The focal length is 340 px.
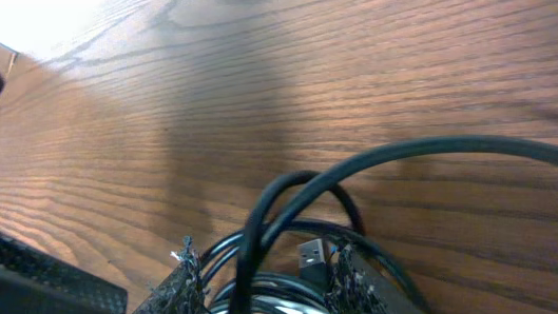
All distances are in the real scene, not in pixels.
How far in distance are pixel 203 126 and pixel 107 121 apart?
149mm

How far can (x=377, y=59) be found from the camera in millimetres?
188

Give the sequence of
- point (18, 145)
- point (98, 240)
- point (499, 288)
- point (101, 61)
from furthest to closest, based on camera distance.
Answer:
1. point (18, 145)
2. point (101, 61)
3. point (98, 240)
4. point (499, 288)

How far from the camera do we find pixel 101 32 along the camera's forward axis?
43.7 centimetres

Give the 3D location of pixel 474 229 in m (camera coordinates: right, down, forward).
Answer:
(0.075, 0.028, 0.135)

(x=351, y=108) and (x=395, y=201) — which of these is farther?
(x=351, y=108)

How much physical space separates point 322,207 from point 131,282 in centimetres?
15.1

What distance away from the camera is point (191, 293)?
8.9 cm

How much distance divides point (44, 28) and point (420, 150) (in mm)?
683

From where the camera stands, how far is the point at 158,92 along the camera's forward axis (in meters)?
0.302

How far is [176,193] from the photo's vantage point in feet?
0.782

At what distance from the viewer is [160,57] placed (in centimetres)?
32.2

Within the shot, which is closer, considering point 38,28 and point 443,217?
point 443,217

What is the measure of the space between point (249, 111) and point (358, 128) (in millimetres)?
79

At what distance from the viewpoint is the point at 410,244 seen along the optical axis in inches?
5.71

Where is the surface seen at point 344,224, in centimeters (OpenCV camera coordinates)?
(3.1, 3.2, 16.3)

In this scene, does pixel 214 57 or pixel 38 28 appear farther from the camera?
pixel 38 28

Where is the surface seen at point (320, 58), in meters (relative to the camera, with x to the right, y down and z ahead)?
(0.025, -0.060, 0.210)

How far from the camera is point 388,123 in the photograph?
17.1cm

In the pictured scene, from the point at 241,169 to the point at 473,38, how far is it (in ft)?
0.456

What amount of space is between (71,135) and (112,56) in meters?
0.103

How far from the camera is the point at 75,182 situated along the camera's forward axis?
32.9 cm

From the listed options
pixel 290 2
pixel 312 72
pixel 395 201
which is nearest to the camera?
pixel 395 201
